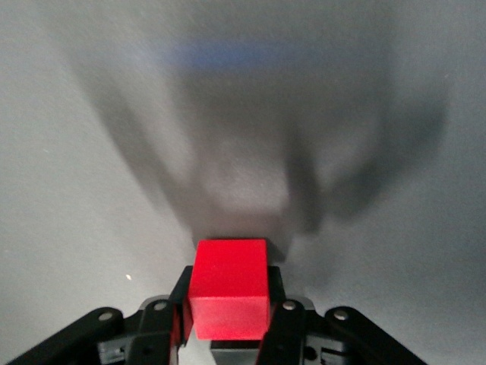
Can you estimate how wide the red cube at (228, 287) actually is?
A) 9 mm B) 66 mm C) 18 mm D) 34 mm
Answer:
D
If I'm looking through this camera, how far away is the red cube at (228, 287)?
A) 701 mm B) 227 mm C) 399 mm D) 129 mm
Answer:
D
